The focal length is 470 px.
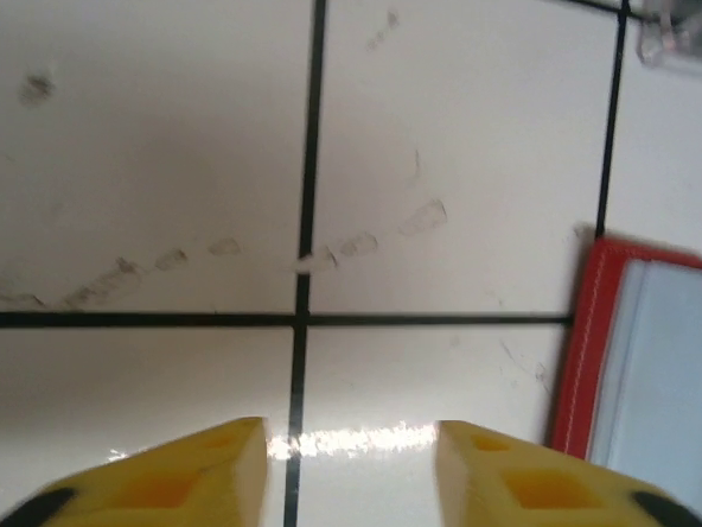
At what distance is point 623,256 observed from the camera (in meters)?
0.153

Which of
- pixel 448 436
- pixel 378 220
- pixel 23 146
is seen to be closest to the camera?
pixel 448 436

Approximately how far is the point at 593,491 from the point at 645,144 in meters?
0.137

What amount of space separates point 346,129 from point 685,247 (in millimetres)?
133

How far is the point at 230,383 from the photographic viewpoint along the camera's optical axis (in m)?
0.121

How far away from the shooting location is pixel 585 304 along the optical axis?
0.151m

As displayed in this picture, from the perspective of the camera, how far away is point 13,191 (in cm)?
10.2

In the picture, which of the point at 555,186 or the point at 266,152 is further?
the point at 555,186

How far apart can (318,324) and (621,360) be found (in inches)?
4.09

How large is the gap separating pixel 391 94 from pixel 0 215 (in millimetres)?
99

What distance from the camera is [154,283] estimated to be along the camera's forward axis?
11.3 centimetres

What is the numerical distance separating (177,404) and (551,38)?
15.0 cm

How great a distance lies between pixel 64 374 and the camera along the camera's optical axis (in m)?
0.108

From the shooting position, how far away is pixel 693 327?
0.544 feet

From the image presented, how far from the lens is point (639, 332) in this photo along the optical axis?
15.7 cm

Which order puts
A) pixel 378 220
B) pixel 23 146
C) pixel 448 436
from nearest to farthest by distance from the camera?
pixel 448 436 < pixel 23 146 < pixel 378 220

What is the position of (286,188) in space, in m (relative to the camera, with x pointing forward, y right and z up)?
(0.122, -0.017, 0.019)

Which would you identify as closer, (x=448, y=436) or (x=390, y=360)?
(x=448, y=436)

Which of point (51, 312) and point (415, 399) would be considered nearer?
point (51, 312)

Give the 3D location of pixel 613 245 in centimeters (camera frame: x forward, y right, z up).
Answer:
(15.3, 8.6, 0.6)

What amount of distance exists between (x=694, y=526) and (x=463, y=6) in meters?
0.130

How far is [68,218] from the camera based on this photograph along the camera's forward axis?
0.347 ft

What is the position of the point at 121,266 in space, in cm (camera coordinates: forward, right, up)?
(11.0, -5.5, -0.1)
